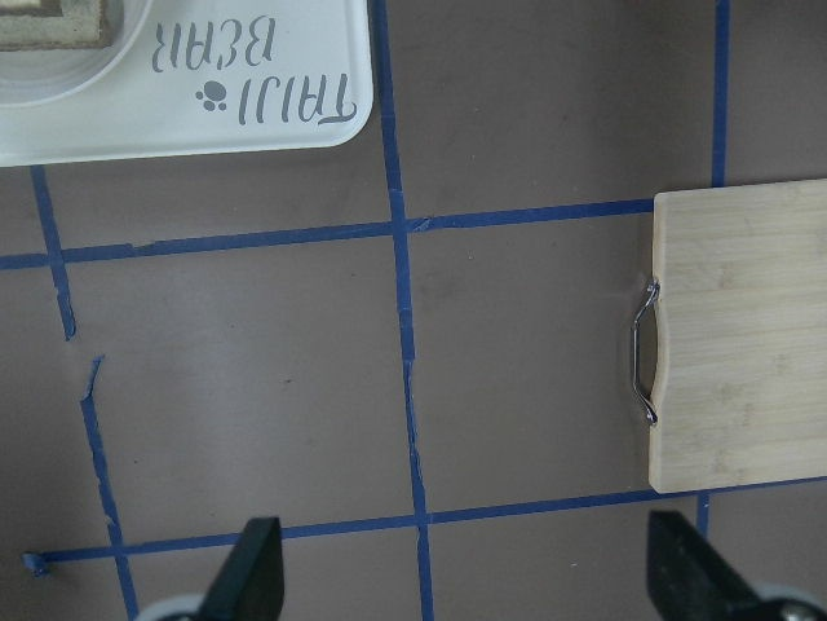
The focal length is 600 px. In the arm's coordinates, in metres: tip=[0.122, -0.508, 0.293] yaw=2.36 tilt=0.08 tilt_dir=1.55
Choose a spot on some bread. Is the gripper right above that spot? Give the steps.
Bread: at (82, 26)
Where the gripper would land: (409, 321)
Gap right in the picture ≈ -0.196 m
Gap up in the picture ≈ 0.197 m
Picture right, in the arm's axes = (cos(yaw), sin(yaw)) = (cos(2.36), sin(2.36)) = (-0.710, 0.704)
Picture up, in the arm's axes = (-sin(yaw), cos(yaw)) = (-0.704, -0.710)
Move = gap right · picture right + gap up · picture up = -0.196 · (-0.710, 0.704) + 0.197 · (-0.704, -0.710) = (0.000, -0.278) m
Target = tip + move = (0.122, -0.508) + (0.000, -0.278) = (0.122, -0.786) m
Length of the move = √(0.000² + (-0.278)²) = 0.278 m
Lined up (within 0.02 m)? 0.278 ≥ 0.02, so no
